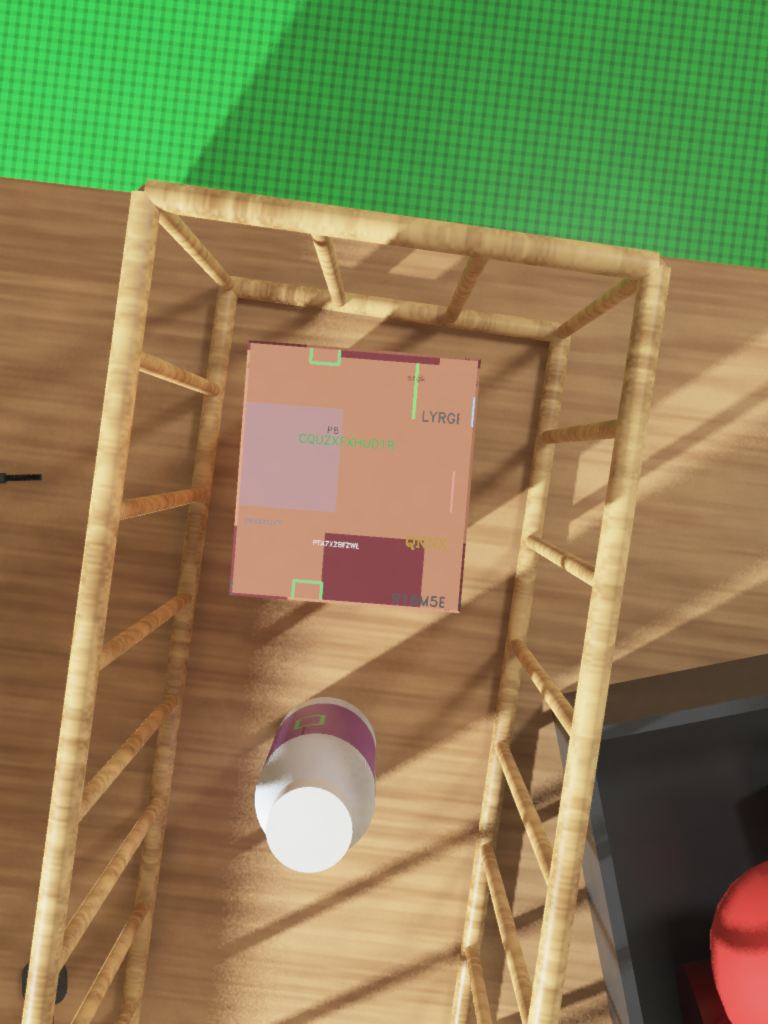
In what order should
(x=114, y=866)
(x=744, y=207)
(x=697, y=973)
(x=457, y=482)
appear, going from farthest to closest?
(x=744, y=207) > (x=697, y=973) > (x=114, y=866) > (x=457, y=482)

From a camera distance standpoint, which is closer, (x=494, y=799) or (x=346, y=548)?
(x=346, y=548)

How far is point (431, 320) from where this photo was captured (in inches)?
22.09

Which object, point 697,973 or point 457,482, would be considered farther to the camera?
point 697,973

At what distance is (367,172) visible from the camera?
139.9cm

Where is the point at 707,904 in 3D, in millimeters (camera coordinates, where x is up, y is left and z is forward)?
(-175, -144, 578)

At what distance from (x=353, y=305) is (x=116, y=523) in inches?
8.66

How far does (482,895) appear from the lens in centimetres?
57.1

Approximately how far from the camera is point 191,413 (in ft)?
1.876

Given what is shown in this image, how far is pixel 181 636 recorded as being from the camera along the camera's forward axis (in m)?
0.566

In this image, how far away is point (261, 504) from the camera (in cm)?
34.9

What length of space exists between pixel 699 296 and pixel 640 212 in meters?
0.873

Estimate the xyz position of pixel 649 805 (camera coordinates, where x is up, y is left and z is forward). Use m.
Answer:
(-0.130, -0.118, 0.576)

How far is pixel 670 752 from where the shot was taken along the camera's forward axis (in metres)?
0.575

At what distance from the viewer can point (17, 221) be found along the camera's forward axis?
0.568 m

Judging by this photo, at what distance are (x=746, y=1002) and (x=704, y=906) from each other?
107mm

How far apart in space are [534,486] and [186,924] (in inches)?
9.82
